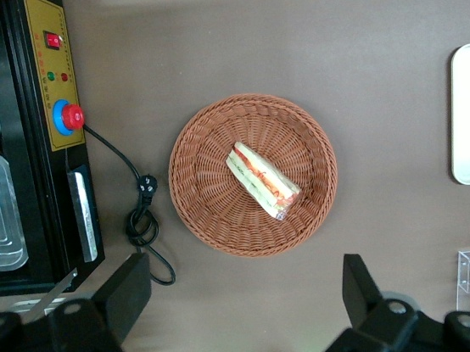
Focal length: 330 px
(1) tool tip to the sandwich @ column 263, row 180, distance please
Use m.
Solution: 0.363 meters
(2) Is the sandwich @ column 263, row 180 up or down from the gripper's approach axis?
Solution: down
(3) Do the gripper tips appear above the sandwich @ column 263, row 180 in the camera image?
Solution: no
